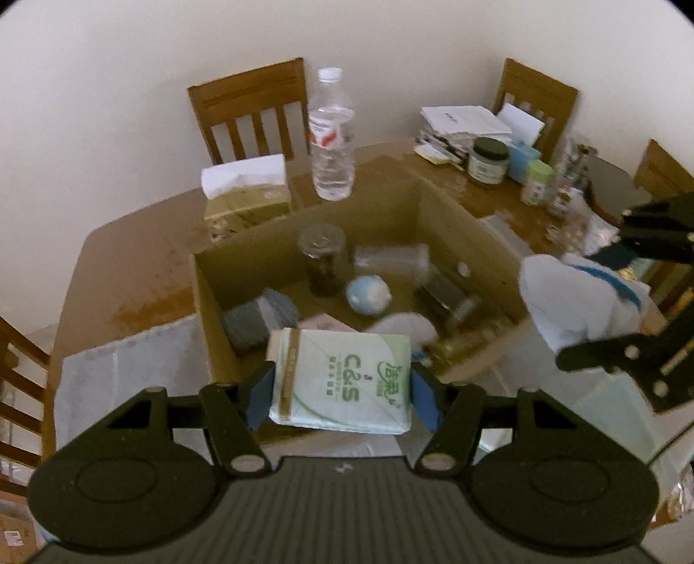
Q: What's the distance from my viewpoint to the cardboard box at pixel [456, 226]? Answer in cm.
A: 34.7
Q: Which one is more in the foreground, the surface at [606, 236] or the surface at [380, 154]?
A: surface at [606, 236]
